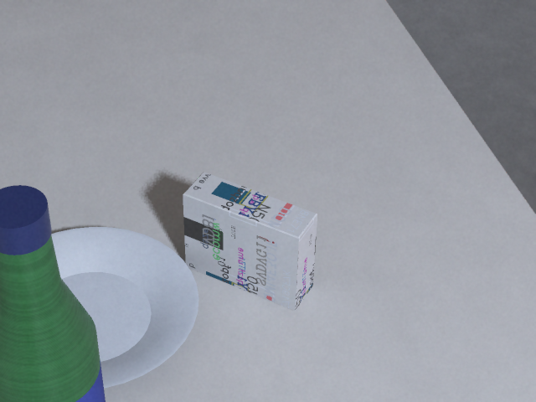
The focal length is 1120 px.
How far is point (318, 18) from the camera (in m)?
1.07
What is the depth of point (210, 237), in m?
0.78
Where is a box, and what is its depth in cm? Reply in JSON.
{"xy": [249, 239], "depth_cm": 76.5}
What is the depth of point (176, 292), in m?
0.78
